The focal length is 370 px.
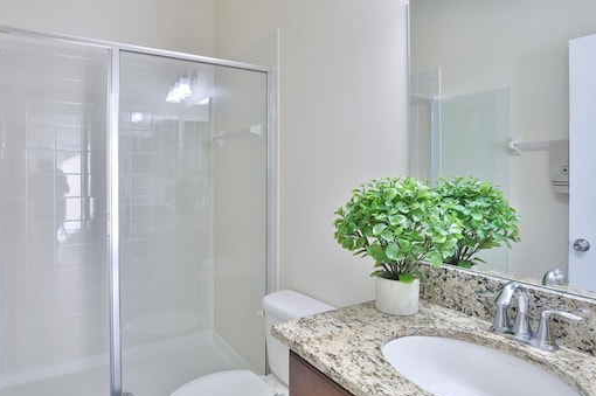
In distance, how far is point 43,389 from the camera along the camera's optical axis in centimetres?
210

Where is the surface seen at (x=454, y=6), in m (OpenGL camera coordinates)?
(0.48, 0.59, -1.14)

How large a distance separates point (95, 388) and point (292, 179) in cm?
172

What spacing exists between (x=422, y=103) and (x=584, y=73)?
1.41 ft

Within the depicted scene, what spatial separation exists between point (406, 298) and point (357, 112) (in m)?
0.74

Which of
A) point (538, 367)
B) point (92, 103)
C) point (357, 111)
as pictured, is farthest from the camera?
point (92, 103)

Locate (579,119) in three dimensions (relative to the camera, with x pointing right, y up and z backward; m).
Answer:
(0.65, 0.19, -0.90)

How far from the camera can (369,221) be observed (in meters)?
1.04

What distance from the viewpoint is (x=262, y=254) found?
2118 millimetres

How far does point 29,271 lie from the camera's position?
215 cm

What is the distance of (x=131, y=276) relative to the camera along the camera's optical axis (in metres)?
2.01

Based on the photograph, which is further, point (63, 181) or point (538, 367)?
point (63, 181)

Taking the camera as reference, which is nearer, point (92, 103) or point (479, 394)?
point (479, 394)

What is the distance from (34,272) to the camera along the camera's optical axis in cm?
216

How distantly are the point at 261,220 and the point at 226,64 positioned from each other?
0.90 meters

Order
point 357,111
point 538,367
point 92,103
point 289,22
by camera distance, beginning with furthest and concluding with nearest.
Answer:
point 92,103
point 289,22
point 357,111
point 538,367

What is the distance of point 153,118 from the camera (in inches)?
79.9

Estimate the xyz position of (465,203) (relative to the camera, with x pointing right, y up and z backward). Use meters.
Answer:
(0.50, -0.02, -1.15)

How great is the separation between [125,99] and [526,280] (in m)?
1.85

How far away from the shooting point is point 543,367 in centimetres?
83

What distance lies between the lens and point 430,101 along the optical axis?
48.4 inches

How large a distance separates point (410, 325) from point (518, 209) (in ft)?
1.41

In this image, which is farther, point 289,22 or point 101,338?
point 101,338
